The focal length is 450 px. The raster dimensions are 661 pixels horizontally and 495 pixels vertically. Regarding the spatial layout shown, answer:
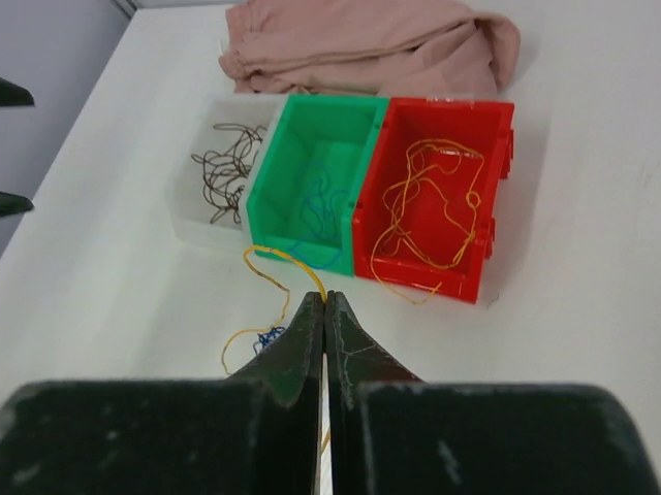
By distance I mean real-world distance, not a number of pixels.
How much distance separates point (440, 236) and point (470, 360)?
0.126 m

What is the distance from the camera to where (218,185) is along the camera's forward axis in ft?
1.896

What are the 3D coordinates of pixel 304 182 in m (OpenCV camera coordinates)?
(-0.032, -0.080, 0.543)

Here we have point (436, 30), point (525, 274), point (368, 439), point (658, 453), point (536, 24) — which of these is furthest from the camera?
point (536, 24)

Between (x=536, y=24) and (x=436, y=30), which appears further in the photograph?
(x=536, y=24)

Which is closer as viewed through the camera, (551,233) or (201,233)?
(551,233)

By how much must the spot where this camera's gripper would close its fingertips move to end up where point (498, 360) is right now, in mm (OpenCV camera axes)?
(153, 85, 251)

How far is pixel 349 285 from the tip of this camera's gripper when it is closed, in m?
0.331

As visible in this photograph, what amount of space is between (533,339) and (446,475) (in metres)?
0.411

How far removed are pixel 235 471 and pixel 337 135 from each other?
0.529m

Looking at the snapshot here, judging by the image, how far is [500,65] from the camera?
483 millimetres

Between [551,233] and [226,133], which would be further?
[226,133]

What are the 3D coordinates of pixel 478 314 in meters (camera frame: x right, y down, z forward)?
(0.140, 0.063, 0.421)

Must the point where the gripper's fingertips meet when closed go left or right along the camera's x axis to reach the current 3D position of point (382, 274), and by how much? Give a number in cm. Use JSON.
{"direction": "right", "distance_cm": 5.2}

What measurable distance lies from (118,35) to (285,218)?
2.059 feet

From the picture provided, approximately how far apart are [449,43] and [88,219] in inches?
22.05

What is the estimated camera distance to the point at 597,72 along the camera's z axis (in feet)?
1.531

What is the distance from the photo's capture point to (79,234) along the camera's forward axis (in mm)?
667

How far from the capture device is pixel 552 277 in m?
0.409

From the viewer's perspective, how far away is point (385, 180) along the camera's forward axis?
0.447m

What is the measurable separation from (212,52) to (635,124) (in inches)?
23.40

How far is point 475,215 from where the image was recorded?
0.448 meters

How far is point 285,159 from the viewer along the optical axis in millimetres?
502

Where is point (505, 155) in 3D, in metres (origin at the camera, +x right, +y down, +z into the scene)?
(0.154, -0.081, 0.391)

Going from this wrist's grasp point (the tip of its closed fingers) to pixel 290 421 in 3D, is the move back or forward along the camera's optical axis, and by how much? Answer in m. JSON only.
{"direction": "back", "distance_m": 0.107}

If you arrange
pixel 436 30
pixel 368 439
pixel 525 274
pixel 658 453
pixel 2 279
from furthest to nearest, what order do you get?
pixel 2 279
pixel 436 30
pixel 525 274
pixel 658 453
pixel 368 439

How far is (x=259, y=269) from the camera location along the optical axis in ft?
1.729
